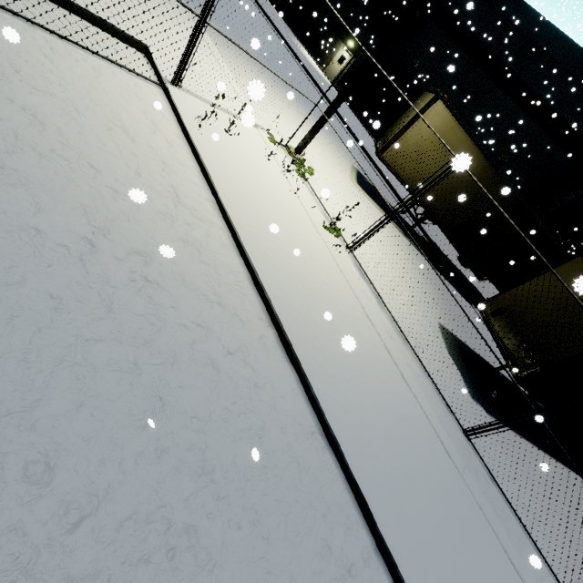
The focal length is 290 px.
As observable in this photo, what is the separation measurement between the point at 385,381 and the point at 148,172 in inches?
198

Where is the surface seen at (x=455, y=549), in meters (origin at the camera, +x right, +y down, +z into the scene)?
(2.20, 3.47, 3.92)

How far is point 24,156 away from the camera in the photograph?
10.2 feet

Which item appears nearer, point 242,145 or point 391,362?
point 391,362

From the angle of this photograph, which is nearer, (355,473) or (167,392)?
(167,392)

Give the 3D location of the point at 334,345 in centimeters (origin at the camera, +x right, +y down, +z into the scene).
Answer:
(69, 86, 464)

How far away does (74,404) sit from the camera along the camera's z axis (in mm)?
2258

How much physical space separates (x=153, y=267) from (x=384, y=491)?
3952 mm

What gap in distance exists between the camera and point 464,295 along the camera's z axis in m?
14.7

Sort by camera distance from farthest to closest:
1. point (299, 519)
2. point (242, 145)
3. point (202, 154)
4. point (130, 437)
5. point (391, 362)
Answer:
1. point (242, 145)
2. point (391, 362)
3. point (202, 154)
4. point (299, 519)
5. point (130, 437)

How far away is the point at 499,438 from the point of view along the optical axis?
7512 mm

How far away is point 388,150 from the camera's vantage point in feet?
37.2

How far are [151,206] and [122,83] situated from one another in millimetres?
2915

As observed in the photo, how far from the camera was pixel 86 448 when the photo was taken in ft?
7.08

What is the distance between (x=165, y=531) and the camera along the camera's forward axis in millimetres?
2203

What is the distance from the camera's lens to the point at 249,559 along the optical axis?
2.44 meters

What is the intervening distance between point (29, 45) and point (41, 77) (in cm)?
69

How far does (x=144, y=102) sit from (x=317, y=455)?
247 inches

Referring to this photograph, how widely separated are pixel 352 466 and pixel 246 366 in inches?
70.1

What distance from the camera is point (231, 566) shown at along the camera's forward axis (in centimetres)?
235

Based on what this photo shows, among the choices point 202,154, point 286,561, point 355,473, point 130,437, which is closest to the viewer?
point 130,437

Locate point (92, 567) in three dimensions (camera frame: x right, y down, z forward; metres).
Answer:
(-1.28, 1.77, 1.87)

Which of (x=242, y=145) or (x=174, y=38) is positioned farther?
(x=174, y=38)
